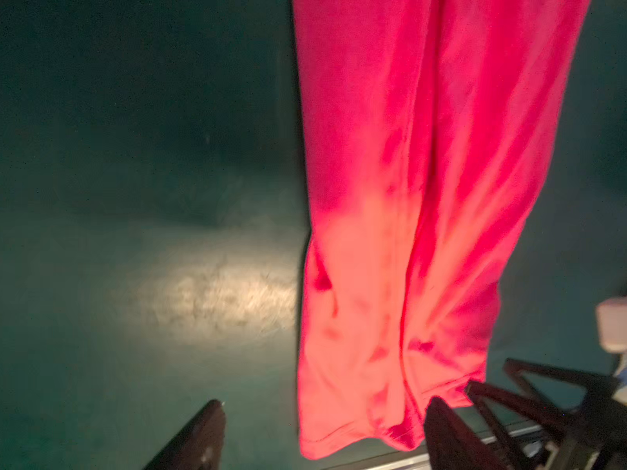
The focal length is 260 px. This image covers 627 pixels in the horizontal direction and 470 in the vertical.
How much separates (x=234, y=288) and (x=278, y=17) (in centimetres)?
14.1

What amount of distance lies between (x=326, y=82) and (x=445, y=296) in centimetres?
18.0

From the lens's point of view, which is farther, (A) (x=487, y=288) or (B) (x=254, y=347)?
(A) (x=487, y=288)

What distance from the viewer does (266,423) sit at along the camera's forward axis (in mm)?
215

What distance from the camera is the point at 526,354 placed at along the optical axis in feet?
0.976

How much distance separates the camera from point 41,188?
131 millimetres

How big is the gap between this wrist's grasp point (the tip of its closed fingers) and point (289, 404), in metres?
0.149

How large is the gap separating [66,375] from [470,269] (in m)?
0.288

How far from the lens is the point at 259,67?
0.140 m

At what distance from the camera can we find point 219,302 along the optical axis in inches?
6.77

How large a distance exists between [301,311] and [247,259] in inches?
2.18

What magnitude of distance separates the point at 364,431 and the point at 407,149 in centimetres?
23.7

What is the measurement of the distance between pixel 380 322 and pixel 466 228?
0.096 metres

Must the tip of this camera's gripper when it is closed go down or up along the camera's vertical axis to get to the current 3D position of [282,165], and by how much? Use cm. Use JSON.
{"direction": "up", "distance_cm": 9.3}

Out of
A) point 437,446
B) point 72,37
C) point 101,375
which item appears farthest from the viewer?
point 101,375

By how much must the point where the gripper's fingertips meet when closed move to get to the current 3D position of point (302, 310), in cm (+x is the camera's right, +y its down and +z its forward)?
(-1.1, -0.4, 9.6)

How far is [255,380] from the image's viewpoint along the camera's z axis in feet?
0.654

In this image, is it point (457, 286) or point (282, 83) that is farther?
point (457, 286)

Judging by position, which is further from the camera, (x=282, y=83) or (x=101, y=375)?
(x=101, y=375)

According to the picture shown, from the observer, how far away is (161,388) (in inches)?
7.05

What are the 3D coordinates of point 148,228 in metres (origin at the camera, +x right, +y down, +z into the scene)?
(-0.089, -0.003, 0.148)

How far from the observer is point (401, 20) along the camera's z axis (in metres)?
0.144

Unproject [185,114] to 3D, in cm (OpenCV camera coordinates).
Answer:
(-6.3, -5.5, 13.7)

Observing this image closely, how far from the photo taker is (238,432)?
21.0 centimetres

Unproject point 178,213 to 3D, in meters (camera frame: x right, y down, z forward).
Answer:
(-0.074, -0.011, 0.150)

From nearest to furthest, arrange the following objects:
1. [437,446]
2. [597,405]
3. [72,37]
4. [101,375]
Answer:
[437,446] < [72,37] < [101,375] < [597,405]

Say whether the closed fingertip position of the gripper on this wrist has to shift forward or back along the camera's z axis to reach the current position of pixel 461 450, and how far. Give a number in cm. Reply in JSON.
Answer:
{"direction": "back", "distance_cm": 2.8}
